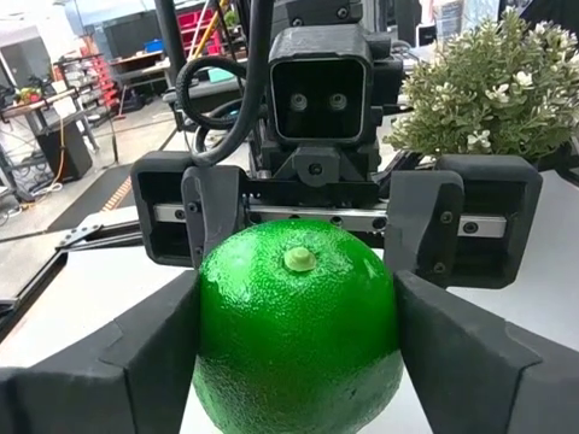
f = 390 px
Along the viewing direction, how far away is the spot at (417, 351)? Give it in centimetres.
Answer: Around 9.2 cm.
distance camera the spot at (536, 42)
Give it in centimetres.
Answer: It's about 40.5 cm away.
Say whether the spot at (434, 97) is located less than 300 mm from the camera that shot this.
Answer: No.
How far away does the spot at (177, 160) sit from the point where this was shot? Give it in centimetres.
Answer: Its depth is about 17.2 cm.
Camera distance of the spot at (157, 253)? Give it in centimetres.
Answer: Roughly 19.2 cm.
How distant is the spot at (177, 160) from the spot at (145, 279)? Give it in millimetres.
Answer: Somewhere around 400 mm.
